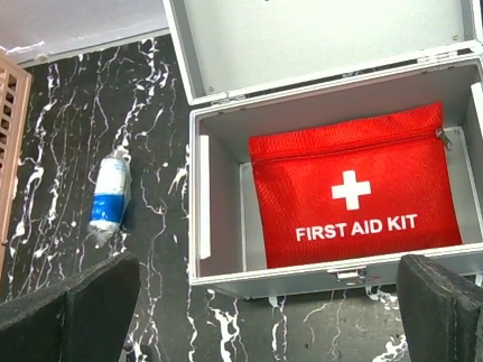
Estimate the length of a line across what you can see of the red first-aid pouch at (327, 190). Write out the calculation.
True size ~ 18.0 cm
Edge pixels: (259, 201), (448, 173)
Size in pixels = sqrt((448 - 259)**2 + (201 - 173)**2) = 191 px
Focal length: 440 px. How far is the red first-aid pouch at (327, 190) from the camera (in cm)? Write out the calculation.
Depth = focal length * true size / size in pixels = 440 * 18.0 / 191 = 41.5 cm
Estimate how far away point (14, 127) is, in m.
0.596
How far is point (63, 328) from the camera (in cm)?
9.7
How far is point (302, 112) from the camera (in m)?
0.406
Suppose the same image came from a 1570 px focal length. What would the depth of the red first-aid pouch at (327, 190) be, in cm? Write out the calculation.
Depth = focal length * true size / size in pixels = 1570 * 18.0 / 191 = 148.0 cm
